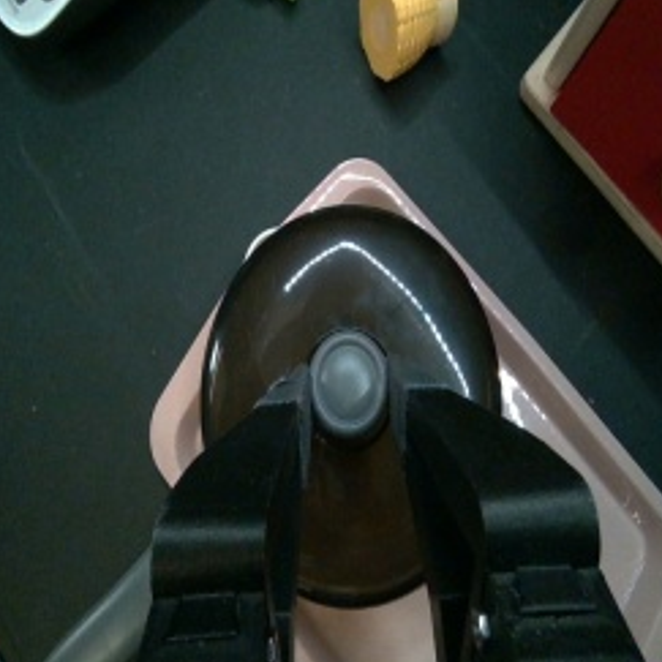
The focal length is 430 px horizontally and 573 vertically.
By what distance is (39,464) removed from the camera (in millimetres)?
201

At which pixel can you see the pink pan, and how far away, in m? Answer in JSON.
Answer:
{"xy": [603, 478], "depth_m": 0.202}

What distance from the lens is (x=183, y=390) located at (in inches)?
7.51

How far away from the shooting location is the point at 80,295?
0.695ft

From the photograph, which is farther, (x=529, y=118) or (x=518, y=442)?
(x=529, y=118)

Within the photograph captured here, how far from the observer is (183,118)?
8.85 inches

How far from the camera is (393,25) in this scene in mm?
202

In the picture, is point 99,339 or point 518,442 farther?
point 99,339

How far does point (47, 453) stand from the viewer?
0.661ft

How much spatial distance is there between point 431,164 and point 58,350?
20.0cm

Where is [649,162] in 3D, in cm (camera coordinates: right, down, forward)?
(14.1, -5.6, 18.8)

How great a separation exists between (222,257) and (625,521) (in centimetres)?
21.6

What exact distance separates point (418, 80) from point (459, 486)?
0.19m

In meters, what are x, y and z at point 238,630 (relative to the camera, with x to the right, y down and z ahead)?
(-0.015, 0.036, 0.067)

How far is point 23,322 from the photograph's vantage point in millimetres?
210

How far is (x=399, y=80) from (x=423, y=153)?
3.4cm

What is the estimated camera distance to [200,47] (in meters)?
0.23

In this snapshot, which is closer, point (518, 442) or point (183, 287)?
point (518, 442)
